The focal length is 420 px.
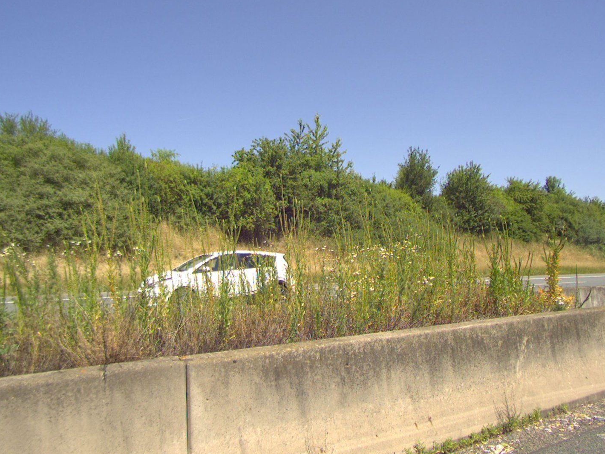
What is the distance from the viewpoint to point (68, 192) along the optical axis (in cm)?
2228

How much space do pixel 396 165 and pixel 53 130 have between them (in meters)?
33.1

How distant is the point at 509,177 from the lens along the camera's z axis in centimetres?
5277

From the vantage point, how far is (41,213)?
2206 cm

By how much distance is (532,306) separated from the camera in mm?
5145

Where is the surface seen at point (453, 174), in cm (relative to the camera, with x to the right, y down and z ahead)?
(1597, -535, 4536)

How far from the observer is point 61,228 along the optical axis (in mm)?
21619

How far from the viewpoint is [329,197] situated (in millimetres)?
33407

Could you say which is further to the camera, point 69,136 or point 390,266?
point 69,136

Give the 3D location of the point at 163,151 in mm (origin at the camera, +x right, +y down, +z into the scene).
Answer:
(-9658, -4988, 28827)

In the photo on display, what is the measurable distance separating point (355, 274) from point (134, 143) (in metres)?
30.5

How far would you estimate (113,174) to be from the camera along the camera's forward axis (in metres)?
25.3

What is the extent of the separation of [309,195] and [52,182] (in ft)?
57.0

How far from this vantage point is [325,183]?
3371 centimetres

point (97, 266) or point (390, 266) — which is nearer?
point (97, 266)

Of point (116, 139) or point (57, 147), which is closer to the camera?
point (57, 147)

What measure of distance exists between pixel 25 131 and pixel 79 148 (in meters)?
3.02

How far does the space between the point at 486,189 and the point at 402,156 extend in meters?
11.6

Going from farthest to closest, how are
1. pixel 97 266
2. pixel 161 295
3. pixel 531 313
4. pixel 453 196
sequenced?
pixel 453 196
pixel 531 313
pixel 161 295
pixel 97 266

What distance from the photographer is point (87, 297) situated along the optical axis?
327 centimetres

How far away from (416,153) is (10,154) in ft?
110

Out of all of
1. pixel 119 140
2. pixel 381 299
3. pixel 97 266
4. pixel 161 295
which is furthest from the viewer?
pixel 119 140

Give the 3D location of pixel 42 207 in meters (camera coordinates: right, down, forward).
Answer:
(-13.74, -0.99, 21.59)
